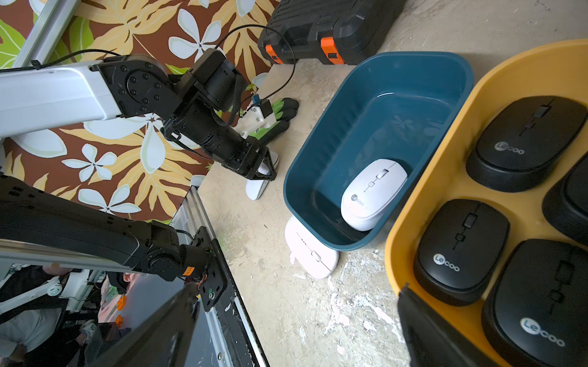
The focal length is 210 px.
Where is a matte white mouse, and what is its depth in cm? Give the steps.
Location: (376, 185)
Opposite edges: (348, 224), (393, 160)
Size in pixels = √((393 - 348)² + (224 - 160)²) = 78 px
Real size ≈ 9.7 cm
Depth = focal length × real size / size in pixels = 210 × 9.7 / 78 = 26.1 cm
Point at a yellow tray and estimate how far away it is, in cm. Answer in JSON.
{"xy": [531, 70], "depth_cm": 19.0}
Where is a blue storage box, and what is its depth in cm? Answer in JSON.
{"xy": [393, 109], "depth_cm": 31.5}
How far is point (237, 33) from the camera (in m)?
0.605
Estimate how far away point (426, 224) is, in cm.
22.3
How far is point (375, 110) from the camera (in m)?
0.334
